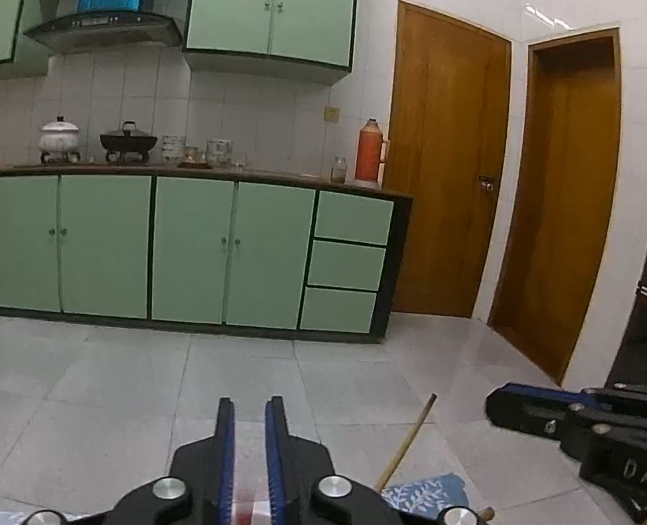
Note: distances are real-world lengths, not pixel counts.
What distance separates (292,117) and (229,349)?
1.33m

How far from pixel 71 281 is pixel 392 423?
1.58m

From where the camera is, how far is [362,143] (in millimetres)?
1971

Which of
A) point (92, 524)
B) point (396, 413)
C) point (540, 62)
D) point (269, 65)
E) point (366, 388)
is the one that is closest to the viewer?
point (92, 524)

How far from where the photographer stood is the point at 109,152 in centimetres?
178.8

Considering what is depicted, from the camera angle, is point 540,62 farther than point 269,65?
Yes

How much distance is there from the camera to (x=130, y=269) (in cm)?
172.6

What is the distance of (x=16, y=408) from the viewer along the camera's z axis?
1022 millimetres

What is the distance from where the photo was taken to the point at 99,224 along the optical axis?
1638 mm

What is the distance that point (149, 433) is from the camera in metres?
1.12

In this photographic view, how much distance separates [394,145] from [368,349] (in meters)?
1.22

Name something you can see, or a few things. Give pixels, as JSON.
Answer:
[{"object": "wooden chopstick", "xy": [405, 443]}]

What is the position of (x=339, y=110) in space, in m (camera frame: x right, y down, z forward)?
(0.116, -0.886, 2.256)

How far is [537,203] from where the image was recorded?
250.8 centimetres

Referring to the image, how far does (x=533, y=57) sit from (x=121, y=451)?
10.197 feet

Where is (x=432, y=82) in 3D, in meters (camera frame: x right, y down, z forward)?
(0.722, -1.131, 2.325)

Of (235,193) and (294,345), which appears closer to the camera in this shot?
(235,193)

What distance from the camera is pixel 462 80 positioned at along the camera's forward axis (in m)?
2.36
